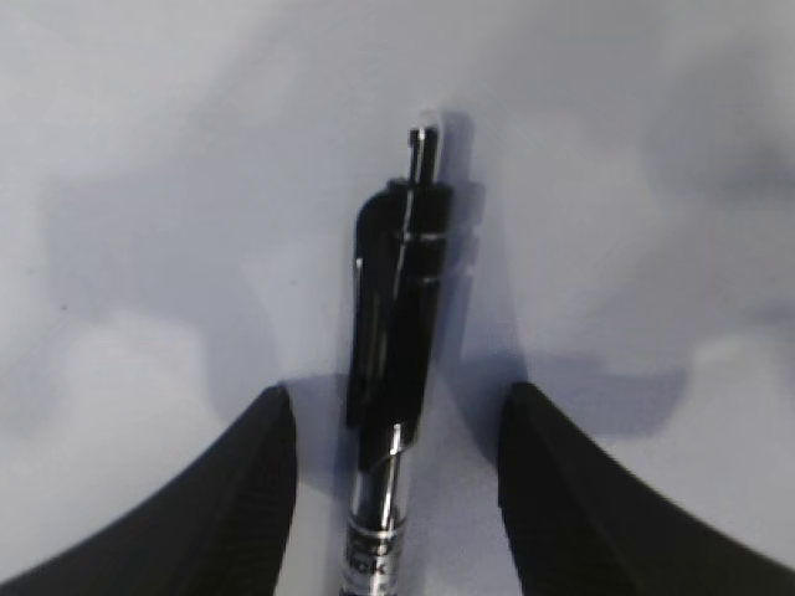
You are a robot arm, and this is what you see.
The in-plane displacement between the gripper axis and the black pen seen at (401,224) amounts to 0.00 m to the right and 0.04 m up.
